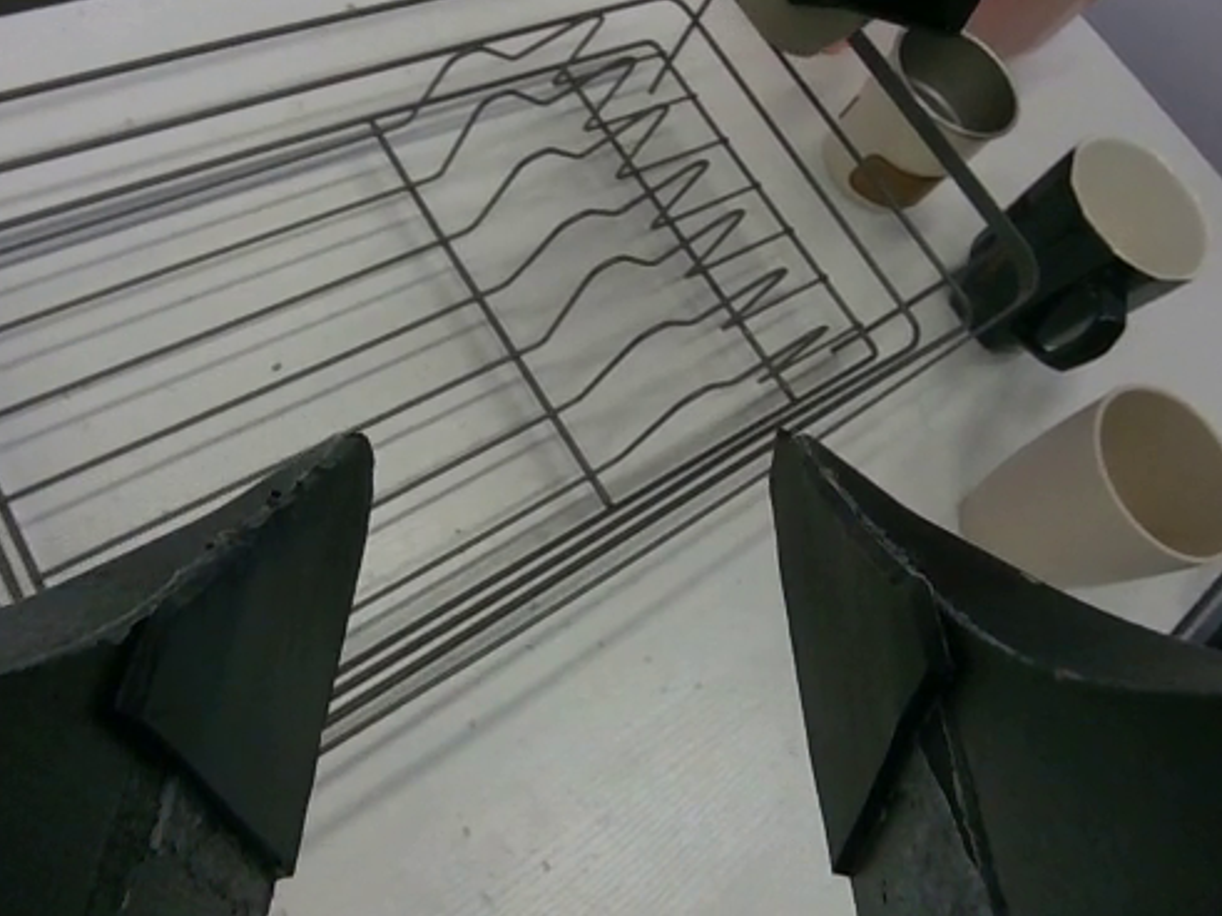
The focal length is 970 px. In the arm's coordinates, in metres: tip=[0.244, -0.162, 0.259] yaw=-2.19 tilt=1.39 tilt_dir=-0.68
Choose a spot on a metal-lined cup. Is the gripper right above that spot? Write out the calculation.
Metal-lined cup: pixel (879, 158)
Where the gripper would land: (363, 737)
Error right in the image: about 0.236 m
Error up in the image: about 0.302 m
Image right, in the arm's axes = (cos(yaw), sin(yaw)) = (cos(-2.19), sin(-2.19)) = (-0.580, -0.814)
Image up, in the arm's axes = (-sin(yaw), cos(yaw)) = (0.814, -0.580)
Move = error right * image right + error up * image up = 0.236 * (-0.580, -0.814) + 0.302 * (0.814, -0.580) = (0.109, -0.367) m
New position = tip + move = (0.244, -0.162) + (0.109, -0.367) = (0.353, -0.529) m
Distance to move = sqrt(0.109^2 + (-0.367)^2) = 0.383 m
Lined up (within 0.02 m)? 0.383 >= 0.02, so no
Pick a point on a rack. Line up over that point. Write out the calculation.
Rack: pixel (503, 225)
Where the gripper would land: (363, 737)
Error right in the image: about 0.036 m
Error up in the image: about 0.229 m
Image right, in the arm's axes = (cos(yaw), sin(yaw)) = (cos(-2.19), sin(-2.19)) = (-0.580, -0.814)
Image up, in the arm's axes = (-sin(yaw), cos(yaw)) = (0.814, -0.580)
Move = error right * image right + error up * image up = 0.036 * (-0.580, -0.814) + 0.229 * (0.814, -0.580) = (0.166, -0.162) m
New position = tip + move = (0.244, -0.162) + (0.166, -0.162) = (0.410, -0.324) m
Distance to move = sqrt(0.166^2 + (-0.162)^2) = 0.232 m
Already lined up (within 0.02 m)? 0.232 >= 0.02, so no
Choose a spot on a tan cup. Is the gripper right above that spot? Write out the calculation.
Tan cup: pixel (1073, 511)
Where the gripper would land: (363, 737)
Error right in the image: about 0.281 m
Error up in the image: about 0.093 m
Image right, in the arm's axes = (cos(yaw), sin(yaw)) = (cos(-2.19), sin(-2.19)) = (-0.580, -0.814)
Image up, in the arm's axes = (-sin(yaw), cos(yaw)) = (0.814, -0.580)
Move = error right * image right + error up * image up = 0.281 * (-0.580, -0.814) + 0.093 * (0.814, -0.580) = (-0.087, -0.283) m
New position = tip + move = (0.244, -0.162) + (-0.087, -0.283) = (0.157, -0.445) m
Distance to move = sqrt((-0.087)^2 + (-0.283)^2) = 0.296 m
Lined up (within 0.02 m)? 0.296 >= 0.02, so no
